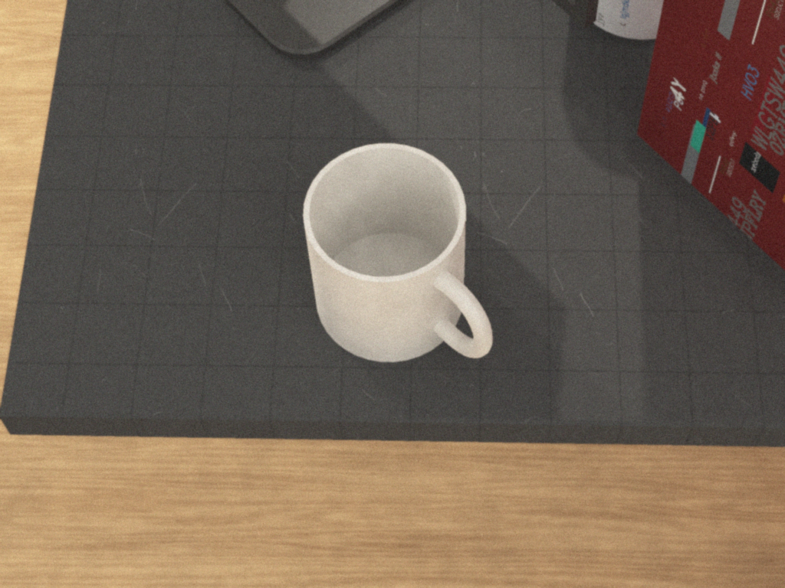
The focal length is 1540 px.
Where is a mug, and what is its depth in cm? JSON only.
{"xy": [387, 236], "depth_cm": 88.6}
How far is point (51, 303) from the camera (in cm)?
87.6
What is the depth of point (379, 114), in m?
0.93
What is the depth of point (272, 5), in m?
0.96
